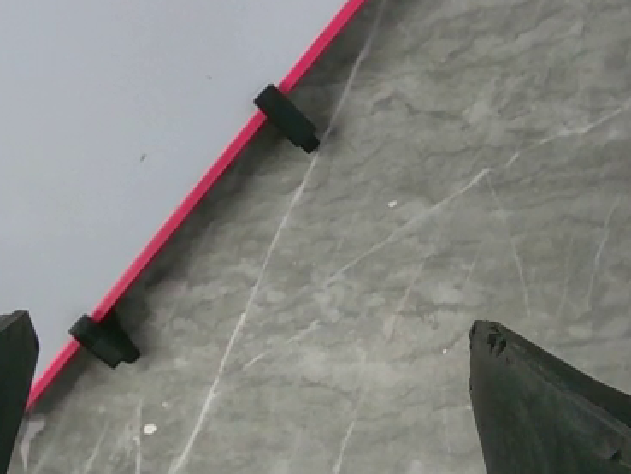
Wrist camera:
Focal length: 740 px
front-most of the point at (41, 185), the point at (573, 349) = the point at (573, 349)
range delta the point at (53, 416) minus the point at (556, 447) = 31 centimeters
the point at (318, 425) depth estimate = 35 centimeters
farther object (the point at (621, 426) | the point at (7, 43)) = the point at (7, 43)
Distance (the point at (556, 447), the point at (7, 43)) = 34 centimeters
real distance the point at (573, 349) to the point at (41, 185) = 26 centimeters
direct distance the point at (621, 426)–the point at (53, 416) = 38 centimeters
